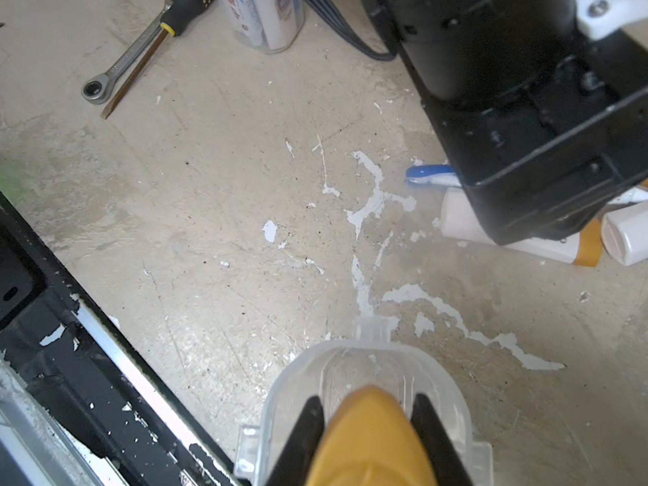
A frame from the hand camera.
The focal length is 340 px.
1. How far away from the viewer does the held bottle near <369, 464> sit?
6.5 centimetres or so.
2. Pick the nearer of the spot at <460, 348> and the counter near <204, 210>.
Closer: the spot at <460, 348>
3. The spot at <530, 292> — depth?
It's 25.8 centimetres away.
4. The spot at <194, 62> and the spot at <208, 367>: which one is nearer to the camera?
That would be the spot at <208, 367>.
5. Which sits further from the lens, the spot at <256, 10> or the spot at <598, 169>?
The spot at <256, 10>, by depth.
